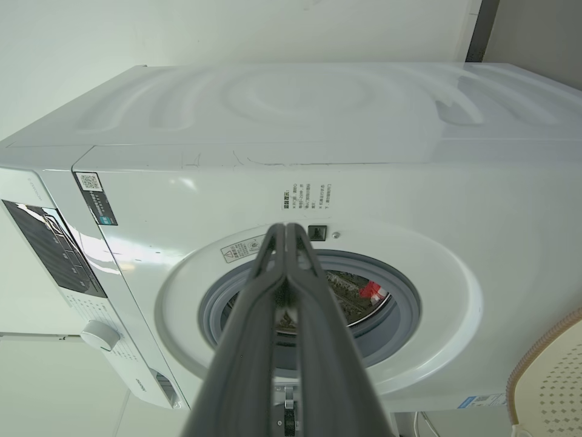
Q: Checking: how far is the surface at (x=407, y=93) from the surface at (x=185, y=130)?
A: About 35.1 centimetres.
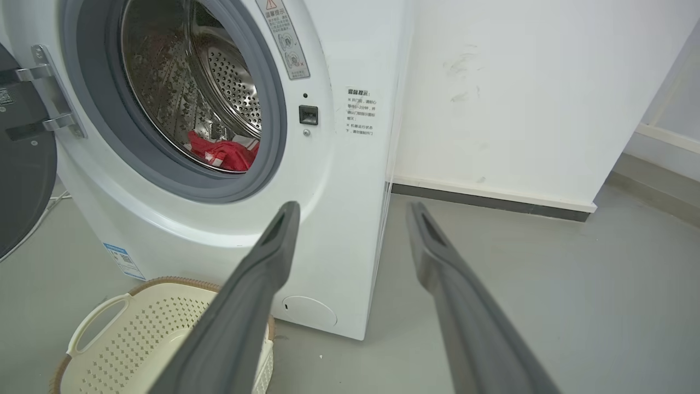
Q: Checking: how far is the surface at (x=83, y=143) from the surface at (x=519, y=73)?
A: About 100.3 centimetres.
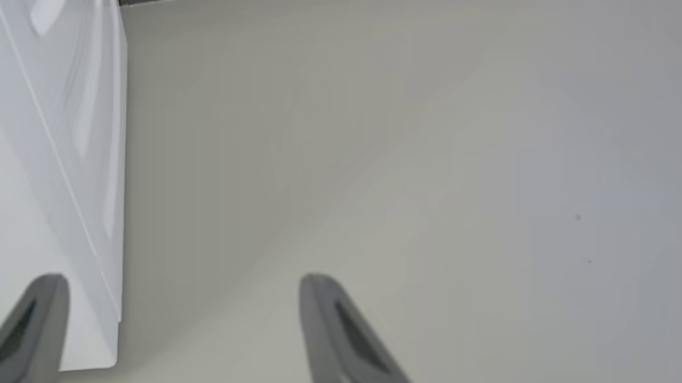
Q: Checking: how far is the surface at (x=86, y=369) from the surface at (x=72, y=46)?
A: About 27.3 centimetres.
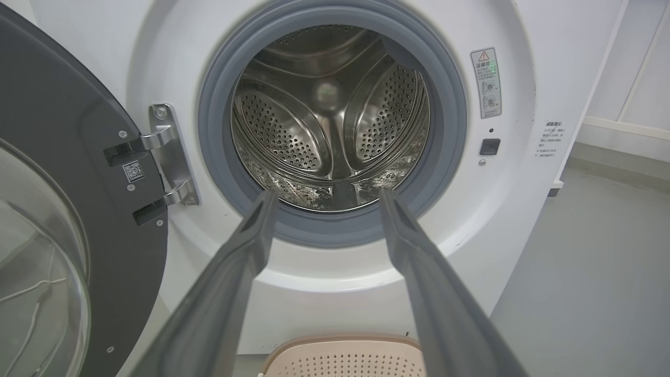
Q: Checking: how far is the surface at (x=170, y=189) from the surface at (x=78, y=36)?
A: About 19.3 centimetres.
